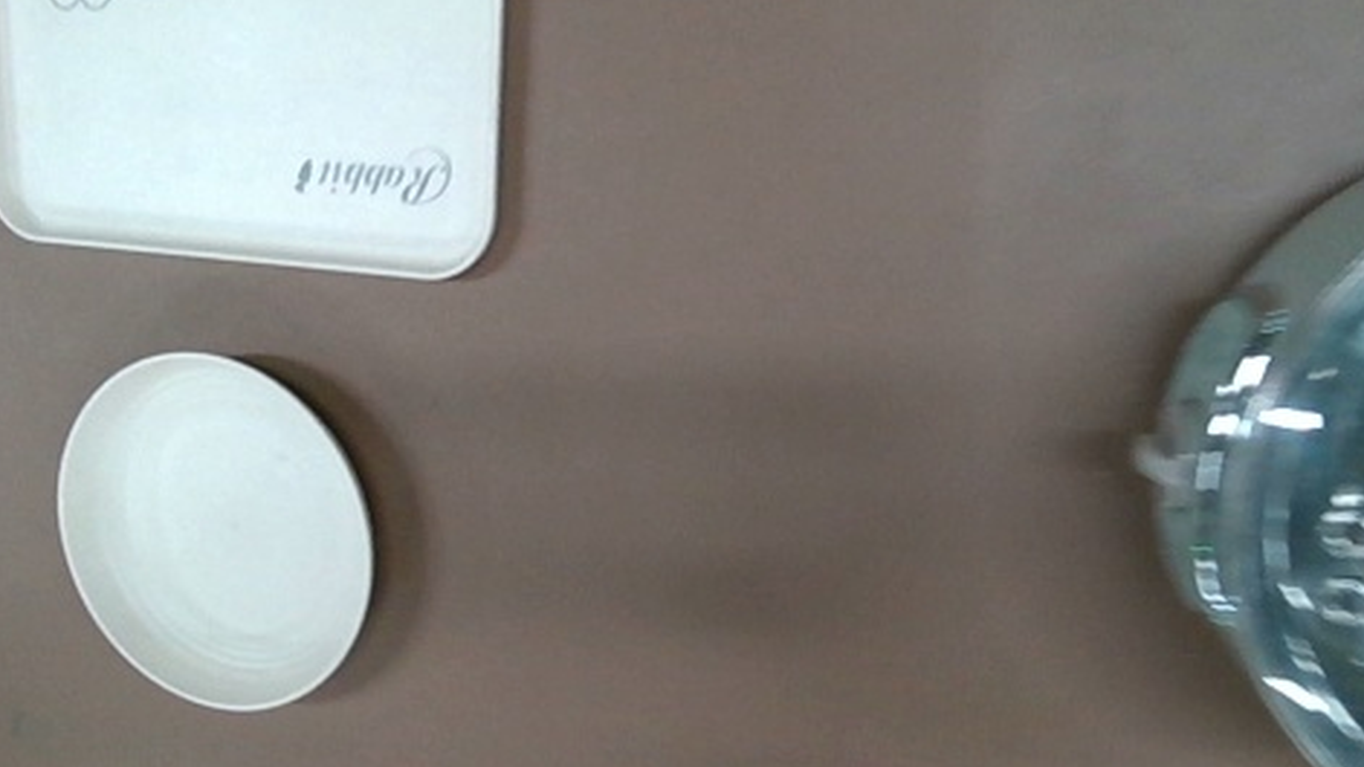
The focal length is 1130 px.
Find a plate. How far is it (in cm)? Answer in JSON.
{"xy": [215, 522], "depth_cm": 61.9}
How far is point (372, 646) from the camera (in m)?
0.612
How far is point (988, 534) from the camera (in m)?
0.507
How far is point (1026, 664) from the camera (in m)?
0.514
